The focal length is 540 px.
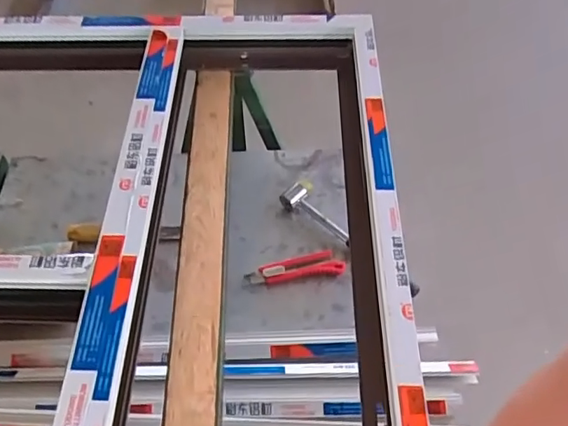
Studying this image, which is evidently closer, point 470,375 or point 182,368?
point 182,368

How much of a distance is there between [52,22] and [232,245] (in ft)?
1.48

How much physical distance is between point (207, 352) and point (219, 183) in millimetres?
238

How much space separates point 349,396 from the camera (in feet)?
2.34

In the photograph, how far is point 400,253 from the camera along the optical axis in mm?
580

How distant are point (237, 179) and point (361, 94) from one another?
0.818 ft

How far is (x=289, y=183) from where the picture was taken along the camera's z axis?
0.99 meters

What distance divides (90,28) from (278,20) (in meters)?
0.29

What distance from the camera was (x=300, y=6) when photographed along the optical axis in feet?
8.52

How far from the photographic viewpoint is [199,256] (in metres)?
0.65

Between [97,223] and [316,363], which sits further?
[97,223]

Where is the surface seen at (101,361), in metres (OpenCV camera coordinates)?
(-0.174, 0.143, 0.508)

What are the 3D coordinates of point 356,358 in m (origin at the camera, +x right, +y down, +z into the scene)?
(0.101, 0.203, 0.764)

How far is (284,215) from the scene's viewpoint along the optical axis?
927 millimetres

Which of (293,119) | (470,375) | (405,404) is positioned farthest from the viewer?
(293,119)

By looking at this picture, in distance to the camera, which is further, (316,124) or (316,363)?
(316,124)

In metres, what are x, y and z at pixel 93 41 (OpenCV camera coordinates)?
(-0.300, -0.270, 0.834)

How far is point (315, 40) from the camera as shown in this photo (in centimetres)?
83.5

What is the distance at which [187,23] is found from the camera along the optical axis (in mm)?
819

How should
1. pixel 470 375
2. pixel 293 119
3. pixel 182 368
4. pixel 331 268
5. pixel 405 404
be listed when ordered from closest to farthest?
pixel 405 404
pixel 182 368
pixel 470 375
pixel 331 268
pixel 293 119

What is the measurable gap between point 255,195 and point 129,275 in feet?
1.33

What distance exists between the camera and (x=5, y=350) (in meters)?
0.77

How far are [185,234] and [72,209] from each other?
36.0 centimetres
